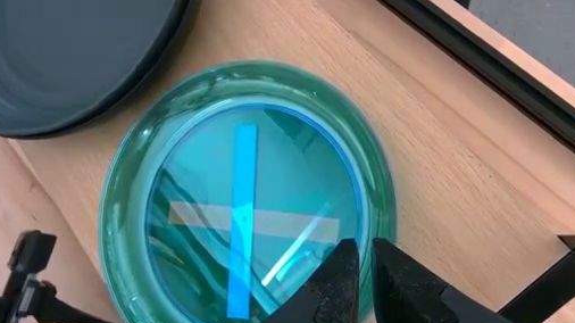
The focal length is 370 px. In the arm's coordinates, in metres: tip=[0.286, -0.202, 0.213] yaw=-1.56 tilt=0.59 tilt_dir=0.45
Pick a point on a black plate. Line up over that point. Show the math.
Black plate: pixel (71, 39)
Going straight down, the gripper lands at: (393, 253)
Gap right in the picture ≈ -0.194 m
Gap up in the picture ≈ 0.129 m
Picture right, in the arm's axes = (cos(yaw), sin(yaw)) = (cos(-1.56), sin(-1.56)) = (0.011, -1.000)
Picture up, in the arm's axes = (-sin(yaw), cos(yaw)) = (1.000, 0.011)
Move = gap right × picture right + gap up × picture up = -0.194 × (0.011, -1.000) + 0.129 × (1.000, 0.011) = (0.127, 0.195) m
New position = tip + move = (0.286, -0.202) + (0.127, 0.195) = (0.413, -0.007) m
Length of the move = √(0.127² + 0.195²) = 0.233 m
Lined up to begin with (within 0.02 m)? 0.233 ≥ 0.02, so no
